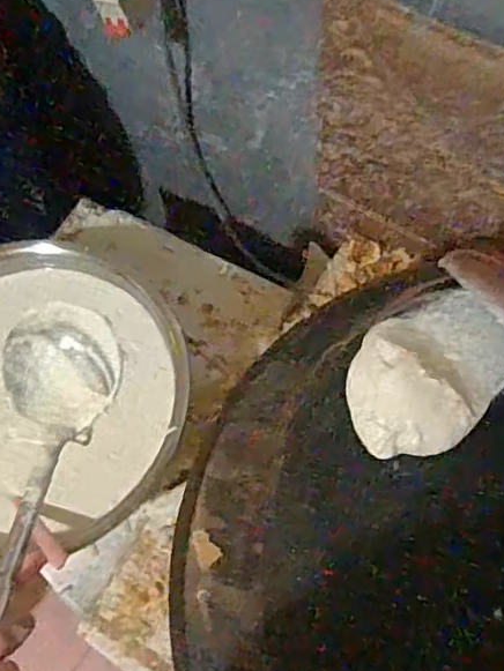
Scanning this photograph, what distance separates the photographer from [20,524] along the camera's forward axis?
0.489 m

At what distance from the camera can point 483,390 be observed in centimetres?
53.4

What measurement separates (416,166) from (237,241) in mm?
432

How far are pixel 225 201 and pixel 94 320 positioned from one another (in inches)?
21.93

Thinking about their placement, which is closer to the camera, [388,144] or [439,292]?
[439,292]

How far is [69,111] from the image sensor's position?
0.985 metres

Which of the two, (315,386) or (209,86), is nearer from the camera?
(315,386)

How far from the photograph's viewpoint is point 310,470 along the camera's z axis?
0.535 meters

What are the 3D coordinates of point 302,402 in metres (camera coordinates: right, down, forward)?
(0.043, 0.057, 0.550)

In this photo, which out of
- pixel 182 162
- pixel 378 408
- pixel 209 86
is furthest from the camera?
pixel 182 162

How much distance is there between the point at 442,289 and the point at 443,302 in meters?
0.016

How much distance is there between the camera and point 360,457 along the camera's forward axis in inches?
20.92

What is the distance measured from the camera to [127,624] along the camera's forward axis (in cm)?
76.7

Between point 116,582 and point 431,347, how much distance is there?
49.3 cm

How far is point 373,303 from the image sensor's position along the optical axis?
586mm

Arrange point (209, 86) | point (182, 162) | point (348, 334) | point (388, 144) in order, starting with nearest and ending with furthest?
1. point (348, 334)
2. point (388, 144)
3. point (209, 86)
4. point (182, 162)

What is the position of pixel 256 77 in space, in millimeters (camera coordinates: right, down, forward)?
(5, -318, 811)

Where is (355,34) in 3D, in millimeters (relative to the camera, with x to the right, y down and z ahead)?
(99, -288, 629)

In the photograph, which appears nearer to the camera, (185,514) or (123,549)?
(185,514)

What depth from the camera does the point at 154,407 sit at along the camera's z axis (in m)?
0.783

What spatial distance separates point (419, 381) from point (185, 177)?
66.7cm

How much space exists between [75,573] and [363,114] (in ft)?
2.054

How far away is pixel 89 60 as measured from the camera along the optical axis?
0.957m
